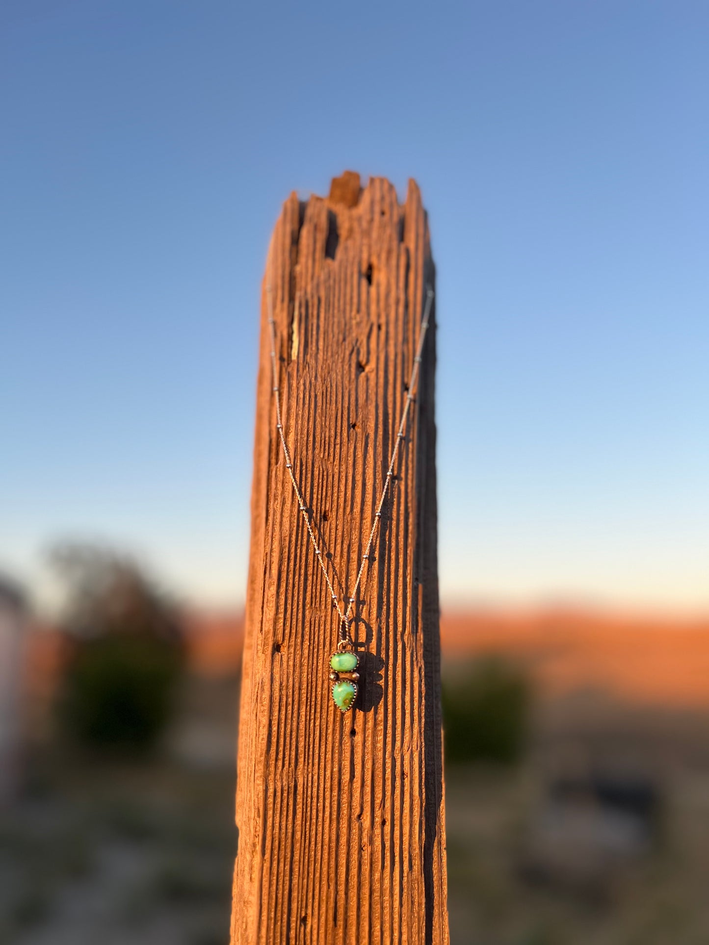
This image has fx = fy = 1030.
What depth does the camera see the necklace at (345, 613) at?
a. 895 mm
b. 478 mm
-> b
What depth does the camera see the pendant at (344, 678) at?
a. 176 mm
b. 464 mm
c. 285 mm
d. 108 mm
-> b
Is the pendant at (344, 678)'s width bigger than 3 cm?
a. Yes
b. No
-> b
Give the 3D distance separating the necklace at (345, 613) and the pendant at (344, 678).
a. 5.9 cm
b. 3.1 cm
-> b
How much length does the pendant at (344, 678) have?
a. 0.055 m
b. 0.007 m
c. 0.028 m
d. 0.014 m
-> c
